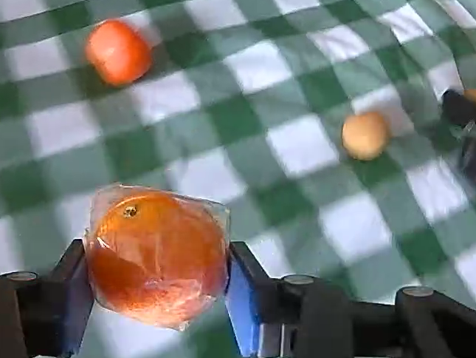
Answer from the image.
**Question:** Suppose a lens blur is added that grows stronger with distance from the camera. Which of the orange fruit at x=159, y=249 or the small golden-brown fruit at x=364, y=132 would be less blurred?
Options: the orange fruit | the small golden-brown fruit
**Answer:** the orange fruit

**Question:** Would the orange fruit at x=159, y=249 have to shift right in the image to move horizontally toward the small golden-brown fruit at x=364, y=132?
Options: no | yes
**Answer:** yes

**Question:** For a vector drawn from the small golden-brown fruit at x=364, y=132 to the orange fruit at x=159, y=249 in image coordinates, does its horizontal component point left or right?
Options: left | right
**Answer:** left

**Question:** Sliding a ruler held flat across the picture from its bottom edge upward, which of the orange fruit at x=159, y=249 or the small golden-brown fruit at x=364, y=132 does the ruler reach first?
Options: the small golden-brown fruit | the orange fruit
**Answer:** the orange fruit

